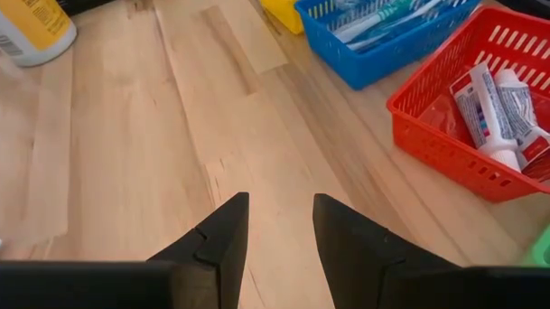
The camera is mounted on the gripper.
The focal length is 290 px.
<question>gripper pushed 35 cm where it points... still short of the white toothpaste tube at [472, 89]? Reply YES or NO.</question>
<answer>NO.</answer>
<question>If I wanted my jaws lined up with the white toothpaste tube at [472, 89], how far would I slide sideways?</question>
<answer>Right: 7.0 in.</answer>
